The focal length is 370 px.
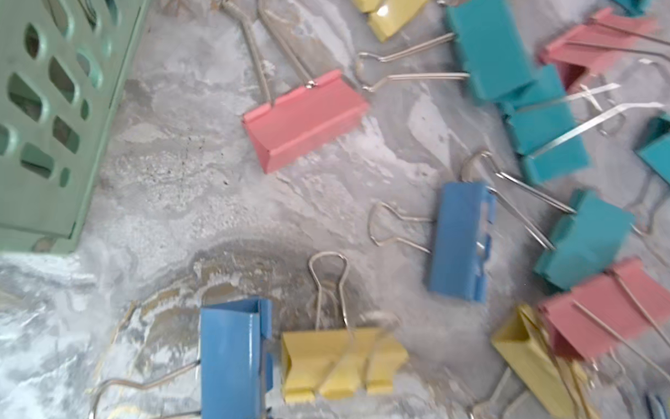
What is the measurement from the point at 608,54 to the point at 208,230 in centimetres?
22.0

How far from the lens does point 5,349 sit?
0.404 feet

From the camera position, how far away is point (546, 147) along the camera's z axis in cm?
21.0

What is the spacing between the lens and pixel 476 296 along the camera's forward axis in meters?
0.187

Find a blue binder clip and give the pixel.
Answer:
(234, 383)

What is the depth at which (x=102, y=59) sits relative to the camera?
12.4 cm

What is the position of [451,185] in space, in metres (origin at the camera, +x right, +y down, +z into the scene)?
(0.054, -0.010, 0.194)

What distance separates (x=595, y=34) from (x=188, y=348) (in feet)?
0.855

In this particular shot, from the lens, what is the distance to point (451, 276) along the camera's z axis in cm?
18.4

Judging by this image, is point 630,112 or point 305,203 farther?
point 630,112

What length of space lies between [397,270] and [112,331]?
133mm

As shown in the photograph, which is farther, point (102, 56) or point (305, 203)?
point (305, 203)

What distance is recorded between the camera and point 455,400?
0.192 metres

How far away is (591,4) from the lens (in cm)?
25.1

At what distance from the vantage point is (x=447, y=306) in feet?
0.646

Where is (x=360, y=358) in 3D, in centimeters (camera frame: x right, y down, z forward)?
(1.0, 6.0, 16.2)

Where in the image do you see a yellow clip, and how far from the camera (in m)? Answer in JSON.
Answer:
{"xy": [342, 364], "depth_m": 0.159}

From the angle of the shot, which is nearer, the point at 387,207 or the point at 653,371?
the point at 387,207

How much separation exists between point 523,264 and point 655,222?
3.59 inches
